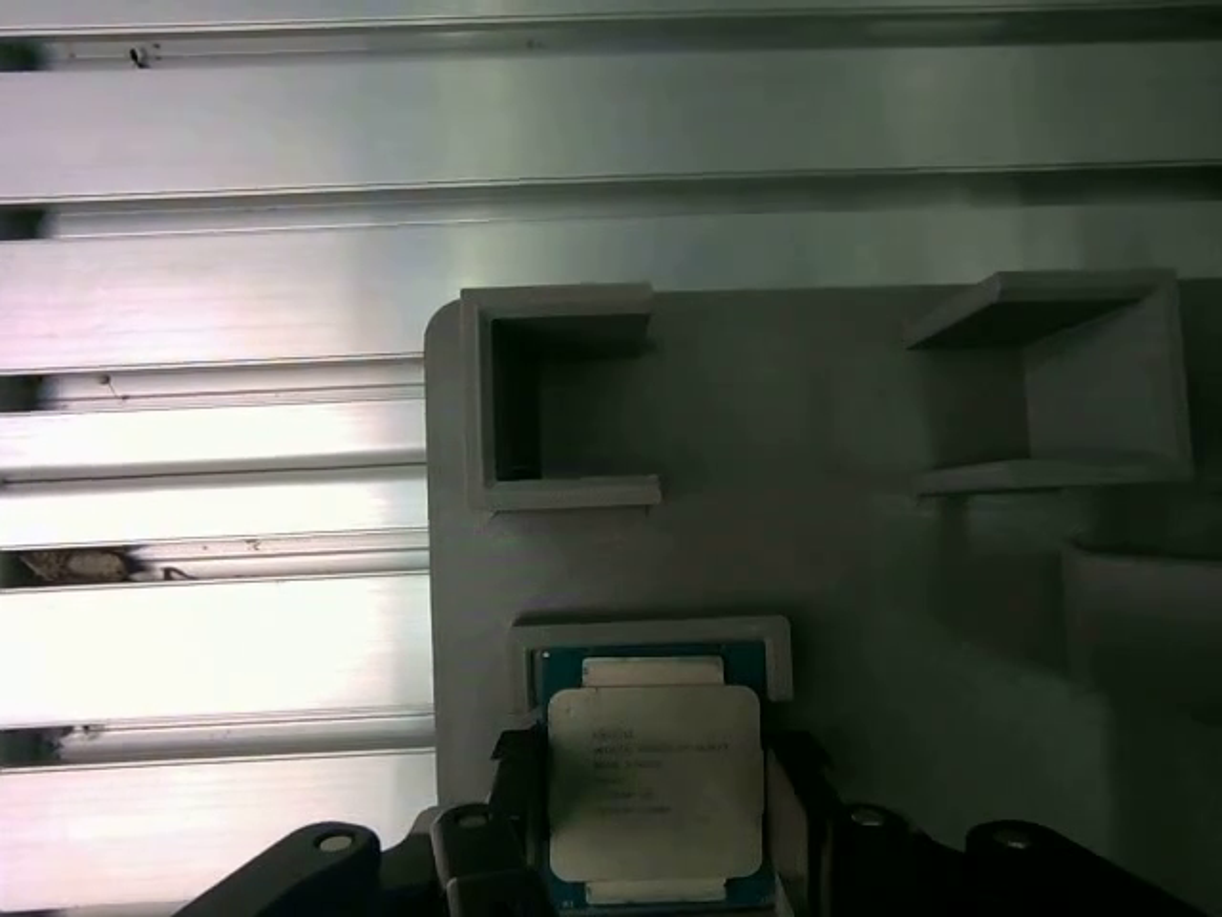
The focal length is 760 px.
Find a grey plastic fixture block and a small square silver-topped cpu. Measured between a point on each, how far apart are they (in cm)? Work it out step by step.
Grey plastic fixture block: at (1083, 344), depth: about 14.8 cm
Small square silver-topped cpu: at (655, 797), depth: about 14.4 cm
Difference across the image: about 12.2 cm
Depth difference = 14.8 - 14.4 = 0.4 cm
Straight-line distance = sqrt(difference across the image^2 + depth difference^2) = sqrt(12.2^2 + 0.4^2) = 12.2 cm
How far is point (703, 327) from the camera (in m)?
0.169
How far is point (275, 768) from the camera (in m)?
0.168
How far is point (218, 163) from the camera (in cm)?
17.4
